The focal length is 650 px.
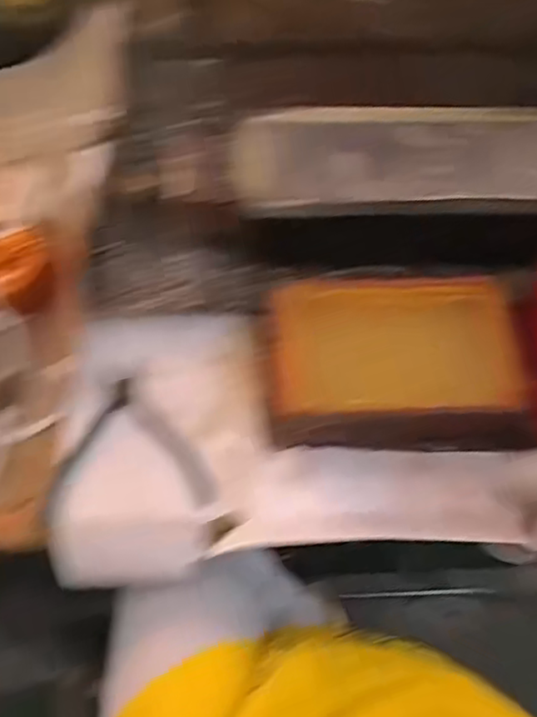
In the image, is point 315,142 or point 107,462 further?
point 315,142

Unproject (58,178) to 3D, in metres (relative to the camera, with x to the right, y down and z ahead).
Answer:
(-0.207, -0.178, 0.661)

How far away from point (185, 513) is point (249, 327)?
0.580 feet

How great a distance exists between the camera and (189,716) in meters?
0.467

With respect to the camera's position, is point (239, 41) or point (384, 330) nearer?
point (384, 330)

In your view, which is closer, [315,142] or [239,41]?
[315,142]

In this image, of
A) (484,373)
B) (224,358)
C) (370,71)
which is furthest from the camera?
(370,71)

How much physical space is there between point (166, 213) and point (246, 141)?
0.362 ft

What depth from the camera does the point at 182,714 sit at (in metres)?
0.469

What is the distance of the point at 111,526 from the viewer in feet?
1.681

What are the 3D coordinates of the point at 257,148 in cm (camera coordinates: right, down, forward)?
(-0.9, -20.1, 62.2)

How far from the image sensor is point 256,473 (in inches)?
20.72

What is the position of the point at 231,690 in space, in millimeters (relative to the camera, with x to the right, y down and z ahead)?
(-26, 243, 478)

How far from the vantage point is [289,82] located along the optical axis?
0.795 meters

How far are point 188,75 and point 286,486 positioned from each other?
55.4 centimetres

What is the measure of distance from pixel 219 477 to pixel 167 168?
293 mm

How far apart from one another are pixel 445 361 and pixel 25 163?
45.1 centimetres

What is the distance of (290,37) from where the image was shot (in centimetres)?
81.5

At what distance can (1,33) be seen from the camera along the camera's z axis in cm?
80.6

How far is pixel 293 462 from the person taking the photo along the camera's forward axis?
0.530 metres

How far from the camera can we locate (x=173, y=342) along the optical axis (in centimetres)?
59.9

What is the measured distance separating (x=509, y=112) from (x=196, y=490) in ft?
1.550

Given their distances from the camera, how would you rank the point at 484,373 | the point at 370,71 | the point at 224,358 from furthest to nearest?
the point at 370,71 → the point at 224,358 → the point at 484,373
